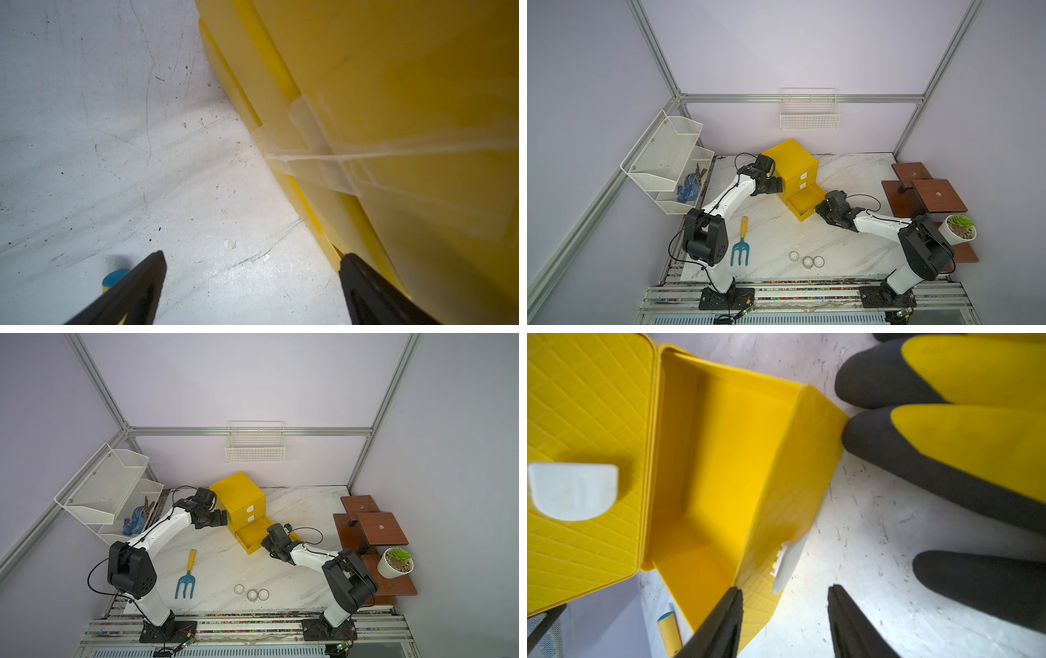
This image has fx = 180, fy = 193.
The left/right displacement of the glove at pixel <975, 445> relative to the tool tip is 66mm right.
The up/down move of the end effector in its own frame that lines it up with the glove at pixel <975, 445> is 73mm up.
